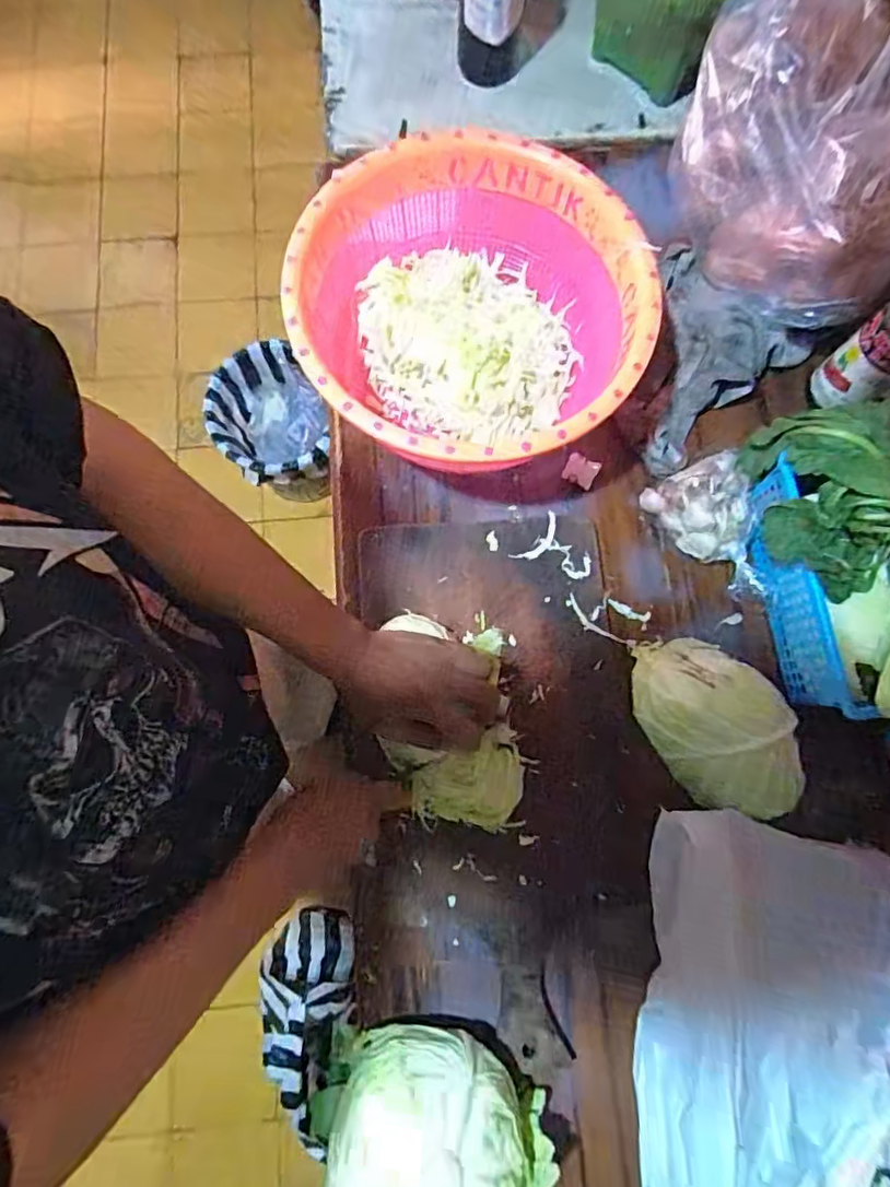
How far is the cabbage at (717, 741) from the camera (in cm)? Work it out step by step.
Endpoints: (660, 641), (776, 819)
Physical size ≈ 19.0 cm
Size in pixels = √((776 - 660)² + (819 - 641)²) = 212 px
Focal length ≈ 610 px
Distance = focal length × physical size / size in pixels = 610 × 19.0 / 212 = 54.7 cm
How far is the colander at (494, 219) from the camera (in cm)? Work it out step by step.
Endpoints: (280, 301), (662, 301)
Physical size ≈ 36.8 cm
Size in pixels = 662 - 280 = 382 px
Distance = focal length × physical size / size in pixels = 610 × 36.8 / 382 = 58.8 cm
